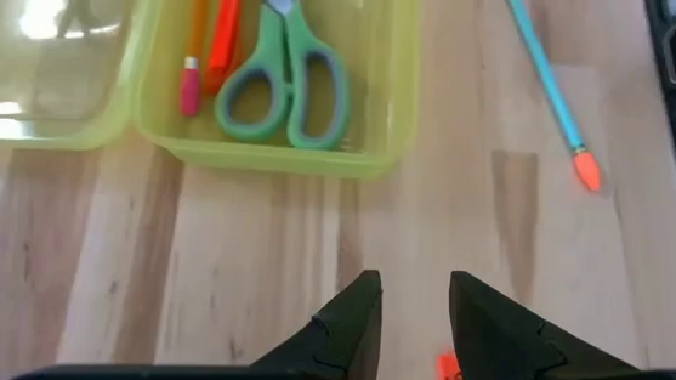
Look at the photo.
1. What is the projected distance from the fingertips to the scissors seen at 282,18 along the approach direction?
Still 184 millimeters.
2. How far is the scissors seen at 282,18 from the tool's pointing line, up or down, in the wrist camera image?
I'd say 92 millimeters up.
3. how much left or right till im lined up with the scissors seen at 282,18
My estimate is 78 millimeters to the left.
